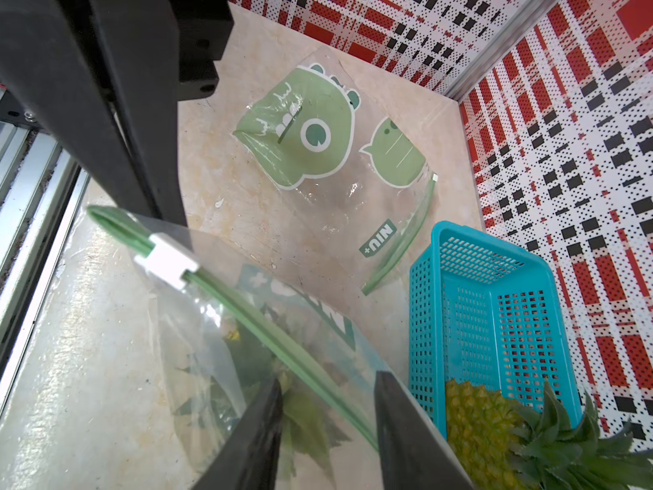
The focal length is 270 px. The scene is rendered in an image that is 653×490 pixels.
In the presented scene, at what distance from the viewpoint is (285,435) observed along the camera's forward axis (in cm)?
10.5

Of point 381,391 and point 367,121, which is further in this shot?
point 367,121

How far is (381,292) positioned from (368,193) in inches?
6.27

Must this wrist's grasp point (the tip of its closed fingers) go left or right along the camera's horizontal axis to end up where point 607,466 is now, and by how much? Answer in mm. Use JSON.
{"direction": "right", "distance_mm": 235}

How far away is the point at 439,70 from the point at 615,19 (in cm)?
33.2

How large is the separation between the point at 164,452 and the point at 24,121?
16.01 inches

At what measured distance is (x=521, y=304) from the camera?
508 mm

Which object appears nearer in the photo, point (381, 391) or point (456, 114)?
point (381, 391)

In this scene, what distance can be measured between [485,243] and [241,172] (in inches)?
16.28

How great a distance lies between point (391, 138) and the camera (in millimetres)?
424

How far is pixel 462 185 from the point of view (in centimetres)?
64.0

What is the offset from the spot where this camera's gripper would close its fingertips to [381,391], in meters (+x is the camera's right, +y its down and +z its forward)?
(0.016, -0.008, -0.011)

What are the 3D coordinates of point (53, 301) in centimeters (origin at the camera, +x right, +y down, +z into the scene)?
(-30.1, 5.8, 30.2)

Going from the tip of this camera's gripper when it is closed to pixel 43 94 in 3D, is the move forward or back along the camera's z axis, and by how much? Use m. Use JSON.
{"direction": "back", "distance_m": 0.023}

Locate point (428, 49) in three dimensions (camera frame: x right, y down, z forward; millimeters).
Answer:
(252, -450, 671)

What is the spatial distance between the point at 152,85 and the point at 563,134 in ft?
2.254

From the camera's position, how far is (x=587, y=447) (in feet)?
0.800

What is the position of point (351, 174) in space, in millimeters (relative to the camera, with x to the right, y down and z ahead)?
(38, -99, 416)

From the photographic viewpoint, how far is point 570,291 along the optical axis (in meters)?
0.491

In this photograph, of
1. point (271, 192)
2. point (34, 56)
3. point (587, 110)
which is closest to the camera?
point (34, 56)

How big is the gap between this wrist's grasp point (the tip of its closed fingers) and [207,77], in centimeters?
13.5

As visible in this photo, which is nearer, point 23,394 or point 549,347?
point 23,394

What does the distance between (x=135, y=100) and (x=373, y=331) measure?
41.8 cm

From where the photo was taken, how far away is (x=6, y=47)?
0.066 m

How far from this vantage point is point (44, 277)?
30.8cm

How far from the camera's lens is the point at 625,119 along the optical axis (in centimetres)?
43.7

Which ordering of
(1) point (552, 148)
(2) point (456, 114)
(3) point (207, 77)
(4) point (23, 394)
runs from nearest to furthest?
(3) point (207, 77)
(4) point (23, 394)
(1) point (552, 148)
(2) point (456, 114)
